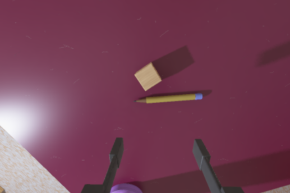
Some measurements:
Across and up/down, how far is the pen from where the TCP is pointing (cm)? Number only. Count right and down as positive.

(2.6, -2.6)

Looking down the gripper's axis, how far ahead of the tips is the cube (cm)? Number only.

7.8

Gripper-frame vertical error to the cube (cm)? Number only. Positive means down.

-6.8

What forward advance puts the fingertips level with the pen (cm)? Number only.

9.8

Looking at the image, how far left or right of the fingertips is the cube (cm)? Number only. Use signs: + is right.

-1.4

